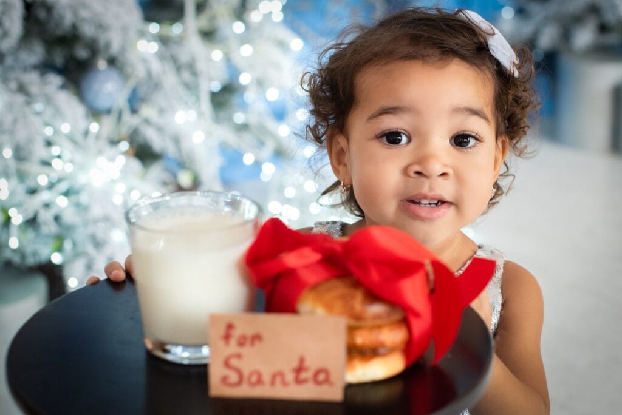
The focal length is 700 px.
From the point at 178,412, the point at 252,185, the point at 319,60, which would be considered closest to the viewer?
the point at 178,412

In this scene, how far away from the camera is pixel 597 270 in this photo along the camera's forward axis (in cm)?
284

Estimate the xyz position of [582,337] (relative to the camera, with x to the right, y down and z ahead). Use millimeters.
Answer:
(938, 451, 2416)

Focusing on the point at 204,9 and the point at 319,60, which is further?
the point at 204,9

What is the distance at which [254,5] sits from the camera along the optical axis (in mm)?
2654

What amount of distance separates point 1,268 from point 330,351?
5.90ft

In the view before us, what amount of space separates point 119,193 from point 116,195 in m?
0.03

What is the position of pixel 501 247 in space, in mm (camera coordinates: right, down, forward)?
(836, 175, 3064)

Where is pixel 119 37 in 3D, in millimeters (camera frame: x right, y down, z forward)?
(-577, -511, 2102)

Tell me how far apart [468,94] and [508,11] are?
386 cm

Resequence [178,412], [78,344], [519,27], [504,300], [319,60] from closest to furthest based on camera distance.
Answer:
[178,412] → [78,344] → [504,300] → [319,60] → [519,27]

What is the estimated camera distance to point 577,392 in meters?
2.13

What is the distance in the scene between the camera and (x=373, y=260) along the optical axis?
2.23 feet

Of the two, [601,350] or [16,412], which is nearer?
[16,412]

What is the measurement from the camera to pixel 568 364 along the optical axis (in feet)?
7.45

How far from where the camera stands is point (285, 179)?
9.81 feet

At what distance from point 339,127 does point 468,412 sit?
21.5 inches

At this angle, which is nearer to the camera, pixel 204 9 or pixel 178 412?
pixel 178 412

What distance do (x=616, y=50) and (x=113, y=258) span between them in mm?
3578

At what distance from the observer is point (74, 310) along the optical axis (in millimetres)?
833

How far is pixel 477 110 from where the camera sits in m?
1.10

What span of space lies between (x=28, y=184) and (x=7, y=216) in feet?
0.37

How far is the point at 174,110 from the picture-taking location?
2395 mm
